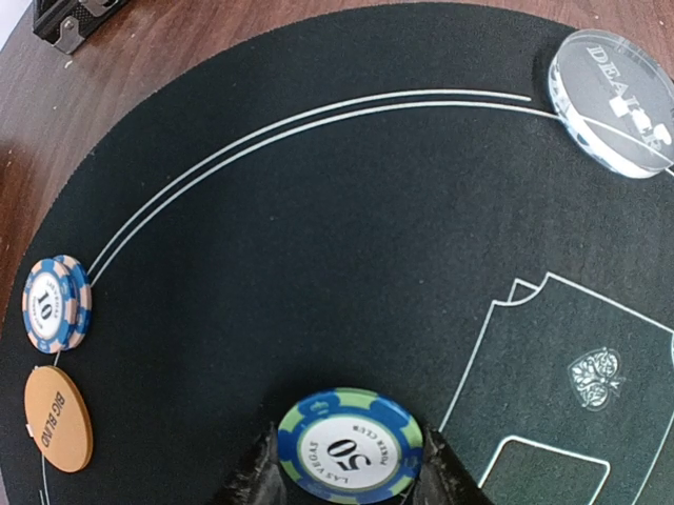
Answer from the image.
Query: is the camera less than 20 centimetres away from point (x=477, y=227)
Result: Yep
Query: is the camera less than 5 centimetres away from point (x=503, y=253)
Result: Nope
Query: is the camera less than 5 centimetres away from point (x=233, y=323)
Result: Nope
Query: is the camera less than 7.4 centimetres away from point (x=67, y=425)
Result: Nope
